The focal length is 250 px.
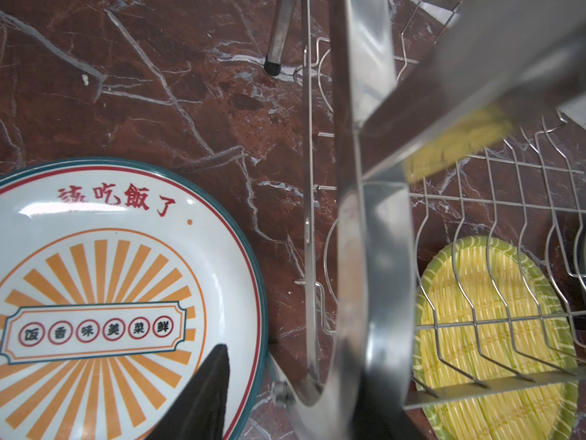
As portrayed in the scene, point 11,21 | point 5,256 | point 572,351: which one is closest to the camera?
point 5,256

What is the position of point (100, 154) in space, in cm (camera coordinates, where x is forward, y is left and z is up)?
(17.5, 14.0, 4.5)

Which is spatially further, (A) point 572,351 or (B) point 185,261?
(A) point 572,351

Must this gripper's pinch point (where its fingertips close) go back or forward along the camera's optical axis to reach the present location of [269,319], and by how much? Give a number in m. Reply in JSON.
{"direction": "forward", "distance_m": 0.092}

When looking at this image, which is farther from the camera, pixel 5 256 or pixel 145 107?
pixel 145 107

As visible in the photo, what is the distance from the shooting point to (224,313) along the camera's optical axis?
0.544 feet

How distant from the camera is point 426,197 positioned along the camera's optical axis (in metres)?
0.247

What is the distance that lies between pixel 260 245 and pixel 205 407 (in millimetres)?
130

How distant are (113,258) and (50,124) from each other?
0.103 m

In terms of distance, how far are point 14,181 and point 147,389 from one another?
0.143 meters

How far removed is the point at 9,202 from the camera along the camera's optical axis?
0.143 m

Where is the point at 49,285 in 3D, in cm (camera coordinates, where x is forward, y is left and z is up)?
(14.7, 14.9, -3.7)

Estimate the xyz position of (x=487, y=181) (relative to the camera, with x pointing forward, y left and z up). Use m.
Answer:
(0.281, -0.217, 0.041)

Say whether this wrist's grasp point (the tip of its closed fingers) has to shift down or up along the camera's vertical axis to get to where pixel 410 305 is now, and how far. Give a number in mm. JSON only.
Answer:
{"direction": "up", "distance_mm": 31}

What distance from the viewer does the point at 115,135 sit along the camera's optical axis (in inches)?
7.10

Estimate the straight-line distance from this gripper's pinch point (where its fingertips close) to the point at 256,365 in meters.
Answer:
0.083

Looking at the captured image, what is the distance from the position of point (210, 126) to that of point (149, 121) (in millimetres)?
46

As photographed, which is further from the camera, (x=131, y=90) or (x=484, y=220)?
(x=484, y=220)

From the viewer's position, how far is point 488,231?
0.266 m

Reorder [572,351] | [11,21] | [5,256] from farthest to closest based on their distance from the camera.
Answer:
[572,351] > [11,21] > [5,256]

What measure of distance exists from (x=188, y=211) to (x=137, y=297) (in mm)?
61

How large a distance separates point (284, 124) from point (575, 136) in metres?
0.416

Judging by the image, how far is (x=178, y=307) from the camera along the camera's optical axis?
0.163m

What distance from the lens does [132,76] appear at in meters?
0.193

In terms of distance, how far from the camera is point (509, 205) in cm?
28.3

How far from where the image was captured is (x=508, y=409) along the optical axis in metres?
0.215

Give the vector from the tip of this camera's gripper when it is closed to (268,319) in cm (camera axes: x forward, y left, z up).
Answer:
(9.1, 1.5, -1.9)
